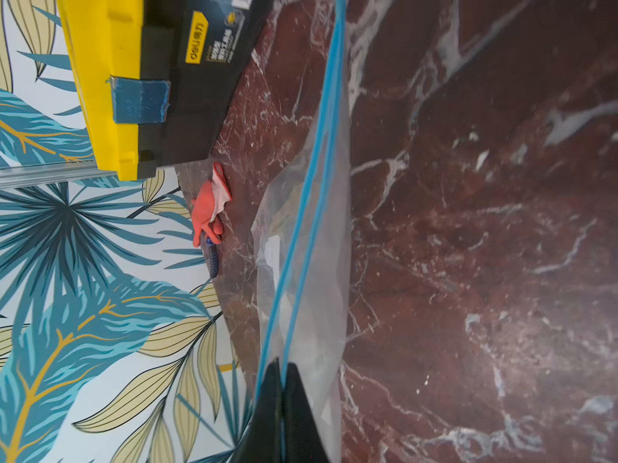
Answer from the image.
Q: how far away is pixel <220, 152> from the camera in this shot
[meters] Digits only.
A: 0.441
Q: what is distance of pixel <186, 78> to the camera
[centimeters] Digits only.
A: 28.7
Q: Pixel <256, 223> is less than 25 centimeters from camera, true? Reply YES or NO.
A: NO
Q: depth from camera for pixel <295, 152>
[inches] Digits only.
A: 11.7
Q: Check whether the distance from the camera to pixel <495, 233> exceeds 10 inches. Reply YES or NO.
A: NO
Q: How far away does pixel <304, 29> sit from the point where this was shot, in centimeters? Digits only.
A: 24.5
